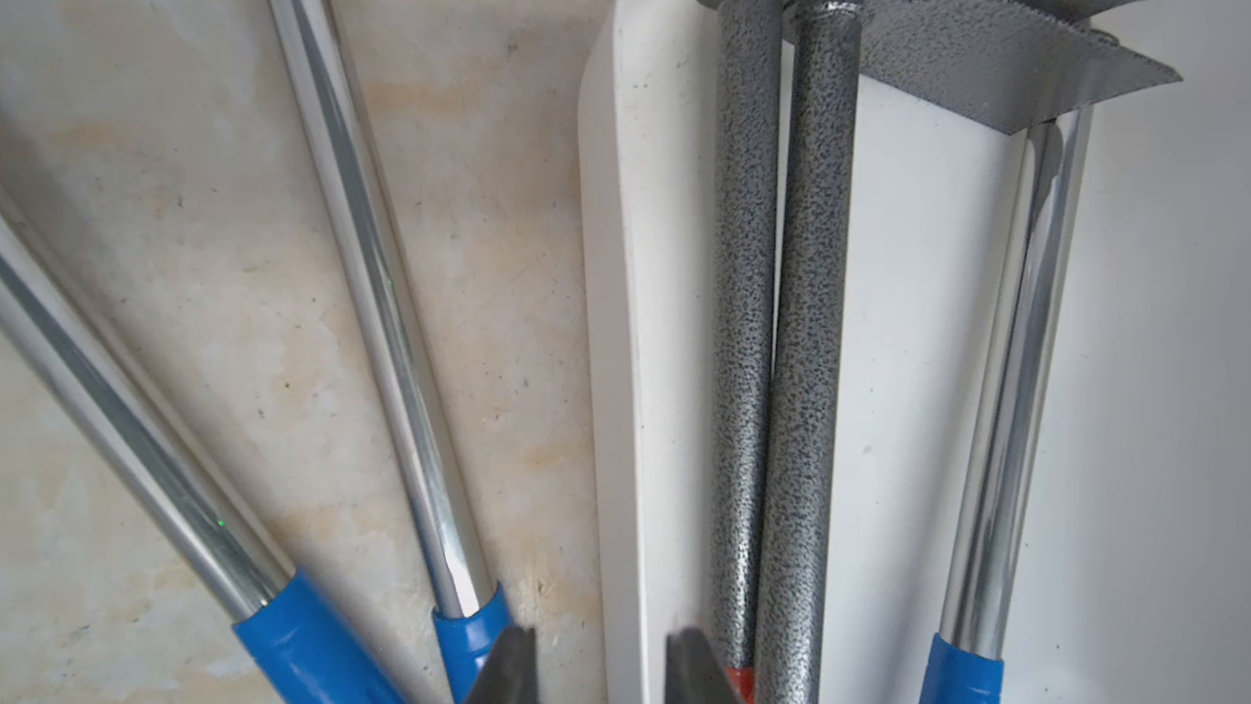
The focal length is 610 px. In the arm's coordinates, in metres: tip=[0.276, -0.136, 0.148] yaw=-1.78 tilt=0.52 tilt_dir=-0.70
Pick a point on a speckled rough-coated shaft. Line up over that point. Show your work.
Speckled rough-coated shaft: at (821, 16)
Where the gripper would land: (477, 424)
Error right in the picture ≈ 0.113 m
Error up in the picture ≈ 0.134 m
Picture right, in the arm's axes = (cos(yaw), sin(yaw)) = (cos(-1.78), sin(-1.78)) = (-0.208, -0.978)
Picture up, in the arm's axes = (-sin(yaw), cos(yaw)) = (0.978, -0.208)
Move = error right · picture right + error up · picture up = 0.113 · (-0.208, -0.978) + 0.134 · (0.978, -0.208) = (0.108, -0.138) m
New position = tip + move = (0.276, -0.136) + (0.108, -0.138) = (0.384, -0.274) m
Length of the move = √(0.108² + (-0.138)²) = 0.175 m
Lined up before the move (within 0.02 m)? 0.175 ≥ 0.02, so no
